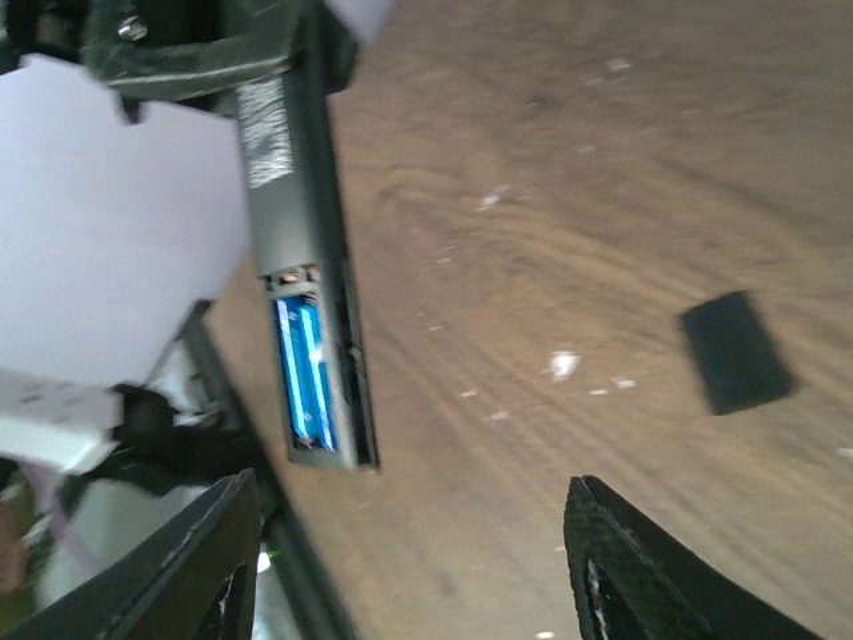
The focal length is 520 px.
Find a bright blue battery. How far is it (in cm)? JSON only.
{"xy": [300, 334], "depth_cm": 15.4}
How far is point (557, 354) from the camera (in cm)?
35.3
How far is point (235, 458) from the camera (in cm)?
53.3
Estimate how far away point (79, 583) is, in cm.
74.7
